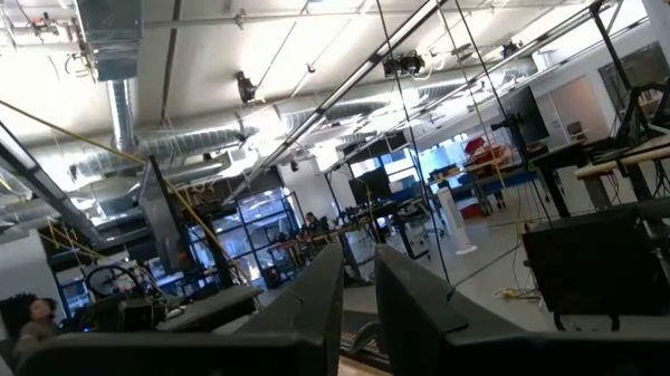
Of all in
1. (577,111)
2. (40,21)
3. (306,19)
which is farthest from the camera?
(577,111)

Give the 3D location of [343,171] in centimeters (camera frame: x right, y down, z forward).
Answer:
(13.0, -26.6, 582.7)

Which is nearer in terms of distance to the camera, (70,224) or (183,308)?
(183,308)

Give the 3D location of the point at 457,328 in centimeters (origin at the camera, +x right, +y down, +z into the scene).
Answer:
(2.1, 2.4, 6.1)

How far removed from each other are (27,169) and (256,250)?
316.6 centimetres

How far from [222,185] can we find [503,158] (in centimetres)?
419.8

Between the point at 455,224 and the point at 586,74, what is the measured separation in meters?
2.704

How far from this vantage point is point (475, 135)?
5514 mm

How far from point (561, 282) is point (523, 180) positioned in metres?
3.316

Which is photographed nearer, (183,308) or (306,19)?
(183,308)

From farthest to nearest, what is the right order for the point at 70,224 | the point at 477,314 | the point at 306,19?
the point at 70,224
the point at 306,19
the point at 477,314

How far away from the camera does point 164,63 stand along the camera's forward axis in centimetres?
346.1

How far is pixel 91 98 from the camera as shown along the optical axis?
11.395ft

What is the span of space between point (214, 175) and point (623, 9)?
5.771m

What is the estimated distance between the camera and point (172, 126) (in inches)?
175.86

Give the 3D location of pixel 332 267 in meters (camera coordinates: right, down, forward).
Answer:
(-0.001, 0.019, 0.088)

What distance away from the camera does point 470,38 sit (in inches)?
189.86

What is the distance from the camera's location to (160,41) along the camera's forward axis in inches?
124.85

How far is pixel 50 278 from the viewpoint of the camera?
4.424 metres

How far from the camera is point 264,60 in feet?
13.394

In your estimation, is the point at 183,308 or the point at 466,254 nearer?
the point at 183,308

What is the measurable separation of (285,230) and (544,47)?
4.708 metres

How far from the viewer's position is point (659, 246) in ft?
7.435
